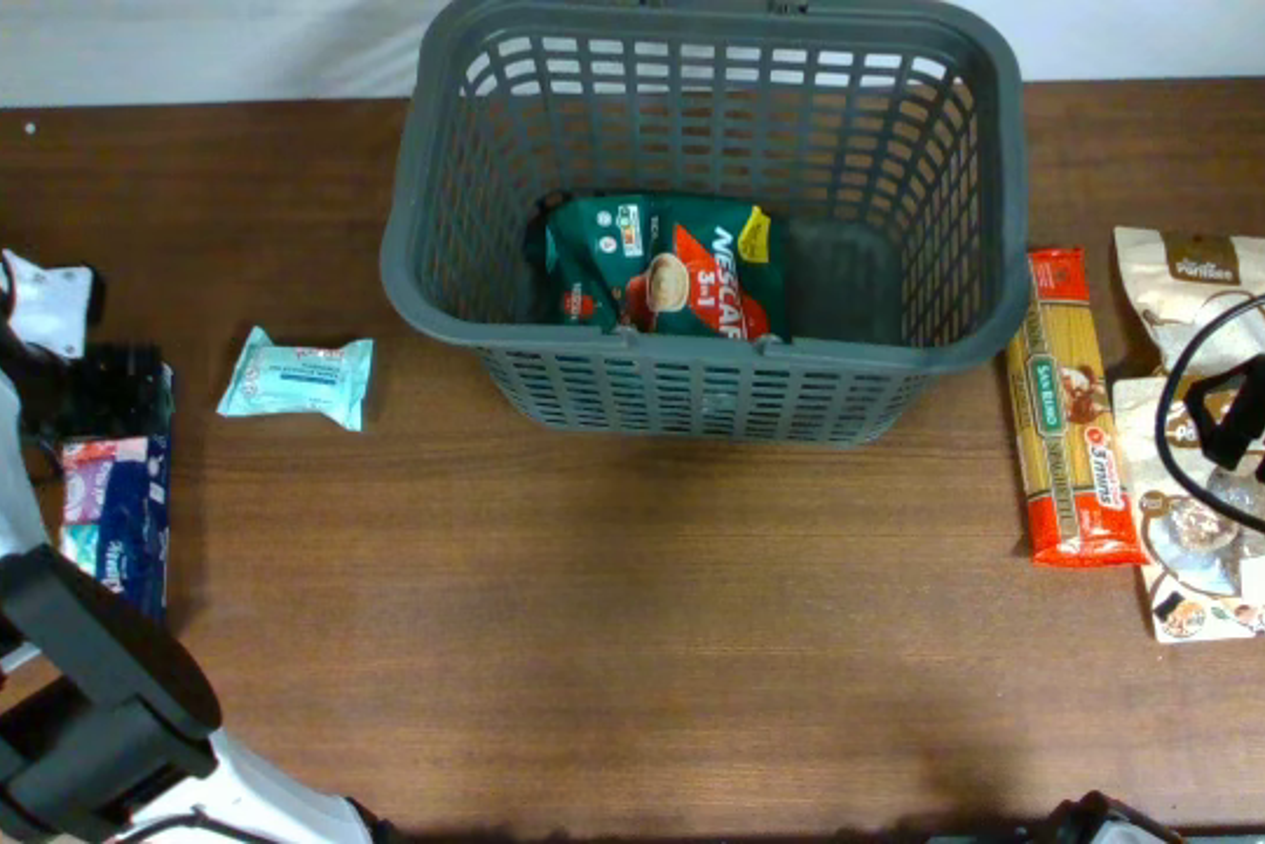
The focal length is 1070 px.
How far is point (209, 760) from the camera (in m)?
0.508
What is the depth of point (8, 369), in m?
0.594
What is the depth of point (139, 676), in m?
0.469
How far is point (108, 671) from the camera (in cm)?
46.3
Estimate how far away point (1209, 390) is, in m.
0.642
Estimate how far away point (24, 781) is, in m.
0.467
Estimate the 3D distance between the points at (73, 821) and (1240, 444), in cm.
62.1
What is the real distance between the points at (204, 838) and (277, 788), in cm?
6.3
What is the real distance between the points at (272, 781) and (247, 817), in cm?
5.0
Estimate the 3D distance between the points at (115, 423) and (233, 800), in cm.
32.2
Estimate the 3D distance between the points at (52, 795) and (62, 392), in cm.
32.4
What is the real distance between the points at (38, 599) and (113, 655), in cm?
3.9
